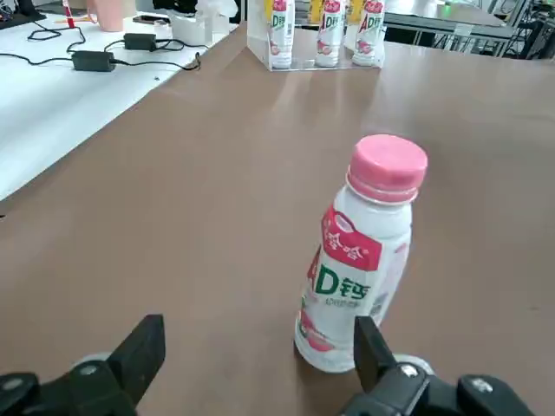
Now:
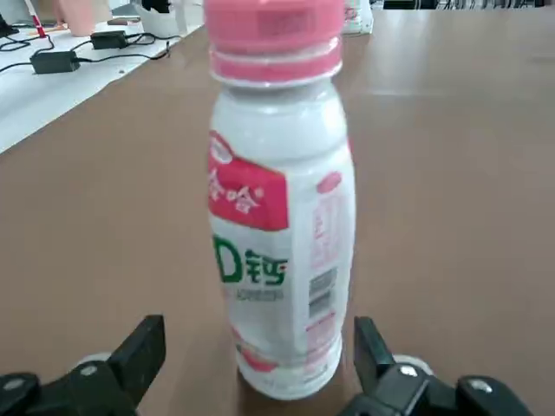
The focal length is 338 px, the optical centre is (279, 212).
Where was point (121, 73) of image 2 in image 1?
[157, 80]
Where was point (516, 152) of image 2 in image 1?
[494, 200]
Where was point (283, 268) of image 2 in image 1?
[366, 290]
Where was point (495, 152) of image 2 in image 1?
[479, 198]
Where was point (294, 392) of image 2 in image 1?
[342, 367]
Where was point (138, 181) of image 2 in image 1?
[195, 194]
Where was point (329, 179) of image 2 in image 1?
[400, 247]
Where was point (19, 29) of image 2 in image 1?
[46, 15]
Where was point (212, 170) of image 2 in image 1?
[336, 233]
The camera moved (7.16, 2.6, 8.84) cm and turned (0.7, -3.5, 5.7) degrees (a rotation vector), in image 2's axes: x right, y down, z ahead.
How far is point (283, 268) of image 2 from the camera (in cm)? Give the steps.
Same point in image 1: (366, 290)
Lens distortion: small
Without the rotation = (366, 290) rotated by (-0.7, 3.5, -5.7) degrees = (396, 286)
Disparity in x = 396 - 283 = 113 px
Pixels from centre = 396 - 279 = 117 px
Depth = (focal length · move right - pixels from centre · move ahead) / disparity = (338 · 7.16 - 117 · 8.84) / 113 = (2420.08 - 1034.28) / 113 = 1385.8 / 113 = 12.3 cm
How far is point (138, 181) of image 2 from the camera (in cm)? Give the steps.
Same point in image 1: (195, 194)
Lens distortion: small
Without the rotation = (195, 194) rotated by (-0.7, 3.5, -5.7) degrees = (215, 206)
Disparity in x = 215 - 138 = 77 px
Pixels from centre = 215 - 279 = -64 px
Depth = (focal length · move right - pixels from centre · move ahead) / disparity = (338 · 7.16 - (-64) · 8.84) / 77 = (2420.08 - (-565.76)) / 77 = 2985.84 / 77 = 38.8 cm
